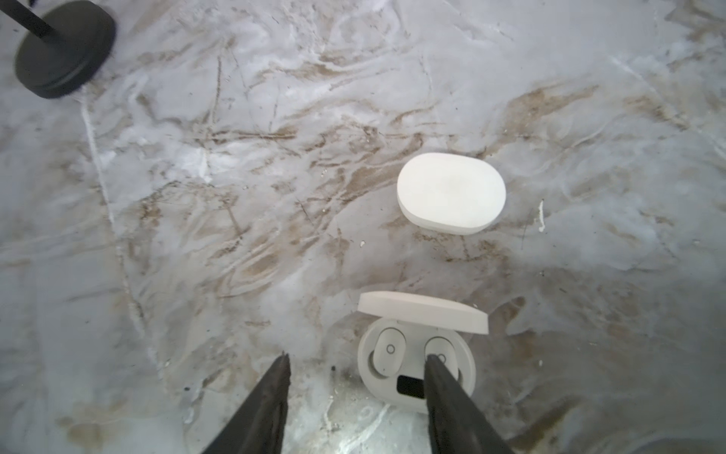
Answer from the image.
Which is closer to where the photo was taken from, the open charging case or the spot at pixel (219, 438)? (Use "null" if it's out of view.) The spot at pixel (219, 438)
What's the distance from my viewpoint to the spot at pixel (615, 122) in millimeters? 161 mm
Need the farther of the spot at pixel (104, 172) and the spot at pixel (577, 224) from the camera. The spot at pixel (104, 172)
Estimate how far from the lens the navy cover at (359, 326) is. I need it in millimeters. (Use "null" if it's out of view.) null
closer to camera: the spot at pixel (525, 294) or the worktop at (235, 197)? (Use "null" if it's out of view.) The spot at pixel (525, 294)
